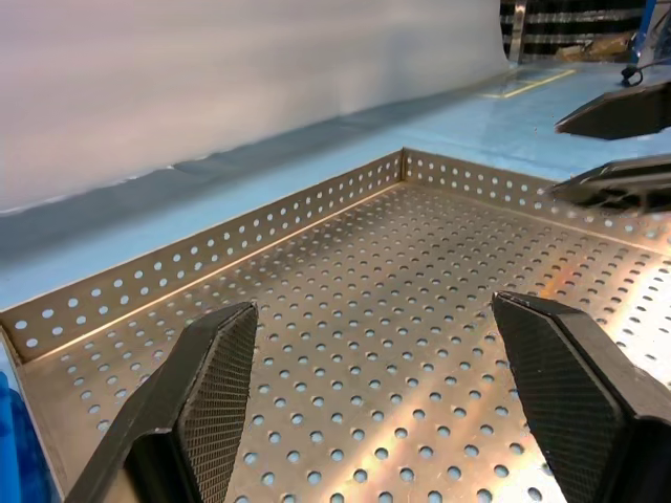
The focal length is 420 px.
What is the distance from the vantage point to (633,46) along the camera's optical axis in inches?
40.79

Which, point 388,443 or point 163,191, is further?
point 163,191

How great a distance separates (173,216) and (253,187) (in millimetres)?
103

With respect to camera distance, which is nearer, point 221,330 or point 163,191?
point 221,330

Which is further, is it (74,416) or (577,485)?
(74,416)

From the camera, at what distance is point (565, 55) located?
1.216 metres

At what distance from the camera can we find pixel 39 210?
0.458 metres

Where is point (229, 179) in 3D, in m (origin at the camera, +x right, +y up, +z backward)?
(-0.136, 0.096, -0.521)

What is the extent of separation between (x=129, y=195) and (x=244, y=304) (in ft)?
1.506

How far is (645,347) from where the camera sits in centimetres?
23.9

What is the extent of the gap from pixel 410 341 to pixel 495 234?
0.156m

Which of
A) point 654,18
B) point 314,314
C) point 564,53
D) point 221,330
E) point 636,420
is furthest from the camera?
point 564,53

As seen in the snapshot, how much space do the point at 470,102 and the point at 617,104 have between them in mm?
617

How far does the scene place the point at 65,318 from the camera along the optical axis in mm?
261

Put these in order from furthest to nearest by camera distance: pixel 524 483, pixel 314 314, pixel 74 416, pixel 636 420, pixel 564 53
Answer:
pixel 564 53
pixel 314 314
pixel 74 416
pixel 524 483
pixel 636 420

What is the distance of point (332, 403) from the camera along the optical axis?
0.707 ft

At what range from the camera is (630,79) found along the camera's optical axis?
86.1cm

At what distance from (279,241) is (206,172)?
23.8cm

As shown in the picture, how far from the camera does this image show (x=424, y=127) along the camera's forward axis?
0.676 m

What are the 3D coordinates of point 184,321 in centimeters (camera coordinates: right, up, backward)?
(-10.3, -4.4, -27.7)

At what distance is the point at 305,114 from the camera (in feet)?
2.338

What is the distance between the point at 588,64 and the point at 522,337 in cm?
128.0

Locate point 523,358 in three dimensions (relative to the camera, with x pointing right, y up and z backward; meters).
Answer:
(0.041, -0.023, -0.092)
